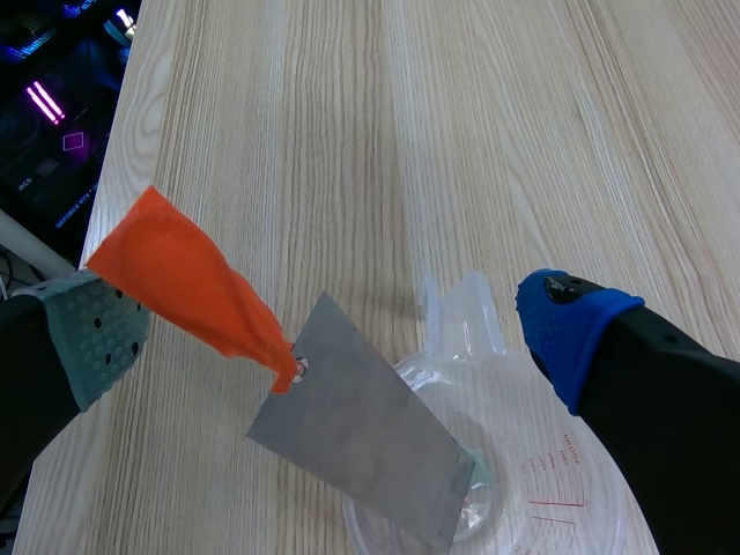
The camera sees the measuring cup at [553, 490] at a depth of 22.9 centimeters.
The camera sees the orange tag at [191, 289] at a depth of 8.8 centimeters.
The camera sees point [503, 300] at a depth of 27.3 centimeters.
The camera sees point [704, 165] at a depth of 31.7 centimeters.
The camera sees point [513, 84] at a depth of 34.7 centimeters.
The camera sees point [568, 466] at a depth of 23.4 centimeters.
